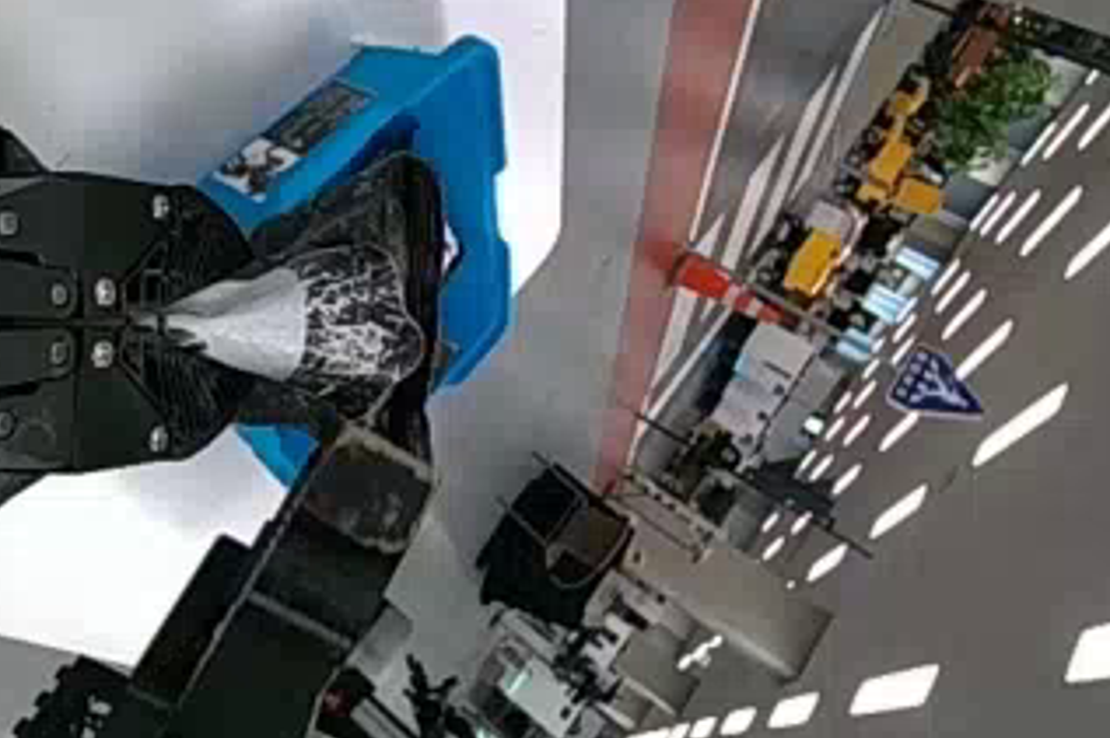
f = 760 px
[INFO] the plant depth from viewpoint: 9.23 m
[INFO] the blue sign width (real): 0.39 m
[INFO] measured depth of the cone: 5.00 m
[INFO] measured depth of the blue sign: 4.50 m
